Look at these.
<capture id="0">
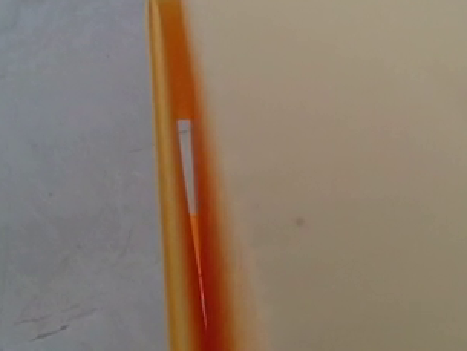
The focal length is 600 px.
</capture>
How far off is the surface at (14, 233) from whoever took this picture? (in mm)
Roughly 158 mm from the viewpoint.
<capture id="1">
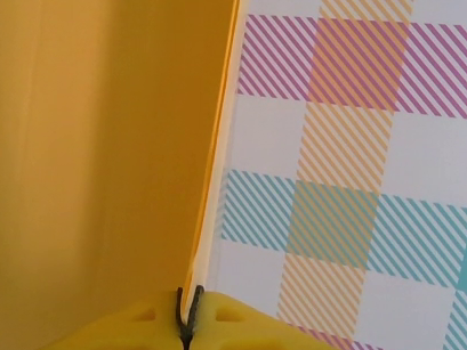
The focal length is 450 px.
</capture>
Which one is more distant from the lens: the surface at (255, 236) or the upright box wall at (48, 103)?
That's the surface at (255, 236).
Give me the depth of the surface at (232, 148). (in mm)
Around 524 mm.
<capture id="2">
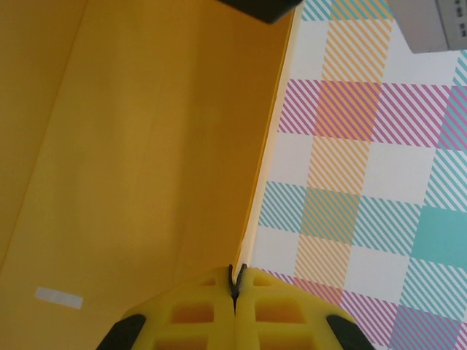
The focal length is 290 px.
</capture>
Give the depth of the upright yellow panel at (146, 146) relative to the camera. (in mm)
Somewhere near 127 mm.
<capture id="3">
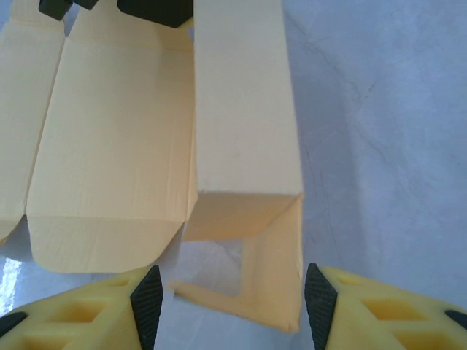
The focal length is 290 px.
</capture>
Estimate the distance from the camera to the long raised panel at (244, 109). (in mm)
About 109 mm.
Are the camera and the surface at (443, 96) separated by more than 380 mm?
No
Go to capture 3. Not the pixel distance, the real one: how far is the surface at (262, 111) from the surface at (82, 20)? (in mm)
It's about 208 mm.
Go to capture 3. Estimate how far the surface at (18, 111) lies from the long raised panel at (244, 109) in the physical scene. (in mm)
Best guess: 183 mm.
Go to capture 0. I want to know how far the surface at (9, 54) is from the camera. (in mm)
Roughly 178 mm from the viewpoint.
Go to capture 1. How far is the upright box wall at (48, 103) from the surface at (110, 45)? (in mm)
~28 mm
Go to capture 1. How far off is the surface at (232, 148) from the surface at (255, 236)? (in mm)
Best guess: 108 mm.
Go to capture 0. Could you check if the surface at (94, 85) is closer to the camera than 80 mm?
No
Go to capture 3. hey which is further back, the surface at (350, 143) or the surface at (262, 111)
That's the surface at (350, 143).
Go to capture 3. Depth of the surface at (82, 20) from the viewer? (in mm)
The surface at (82, 20) sits about 232 mm away.
